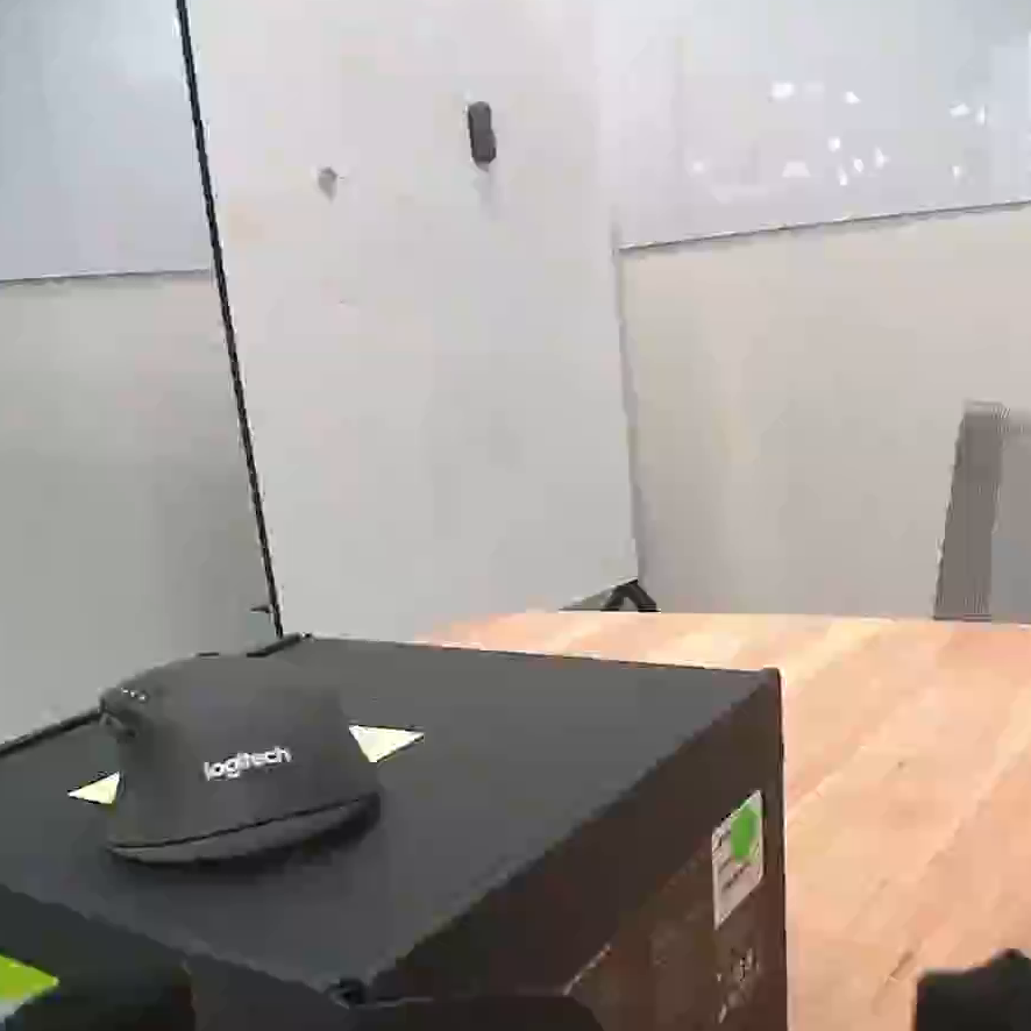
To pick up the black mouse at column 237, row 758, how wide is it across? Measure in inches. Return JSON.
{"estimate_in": 2.4}
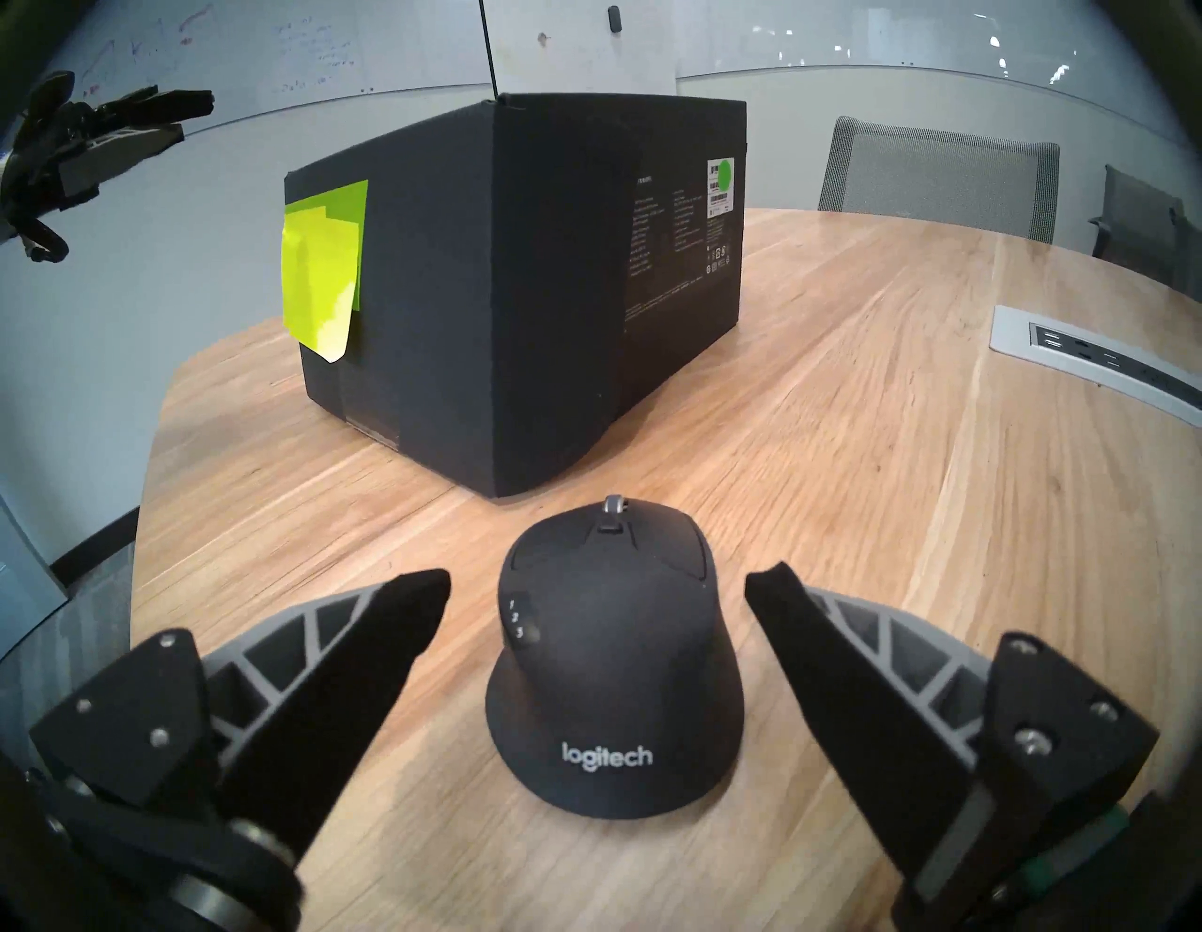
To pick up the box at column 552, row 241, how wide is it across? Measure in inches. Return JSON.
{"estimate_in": 6.0}
